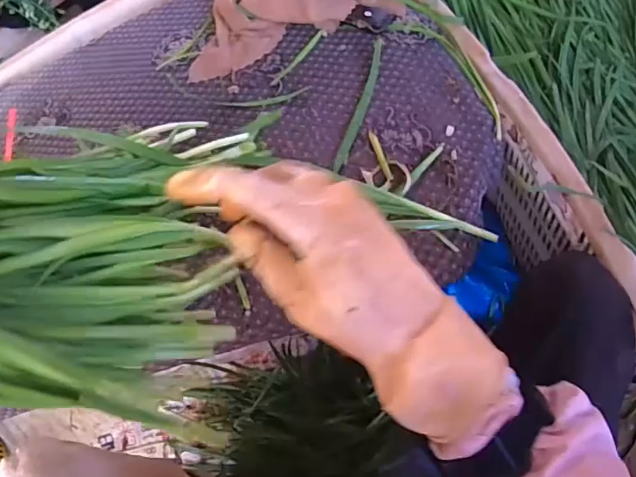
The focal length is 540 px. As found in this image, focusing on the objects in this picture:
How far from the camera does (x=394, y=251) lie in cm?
27.3

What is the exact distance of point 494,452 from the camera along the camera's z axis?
0.827 ft

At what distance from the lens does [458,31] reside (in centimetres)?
55.3

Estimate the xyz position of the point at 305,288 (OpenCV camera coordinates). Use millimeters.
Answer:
(-7, 25, 269)

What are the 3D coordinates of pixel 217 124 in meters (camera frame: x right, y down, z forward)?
(-0.095, -0.115, 0.533)

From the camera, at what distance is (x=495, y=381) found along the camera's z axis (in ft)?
0.835

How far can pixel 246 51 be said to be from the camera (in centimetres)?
56.9

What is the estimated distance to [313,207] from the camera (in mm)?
267

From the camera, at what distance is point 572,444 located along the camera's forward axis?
251 mm

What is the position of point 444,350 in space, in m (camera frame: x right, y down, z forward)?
(0.063, 0.049, 0.249)

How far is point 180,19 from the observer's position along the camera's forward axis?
0.611m

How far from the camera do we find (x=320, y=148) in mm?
507
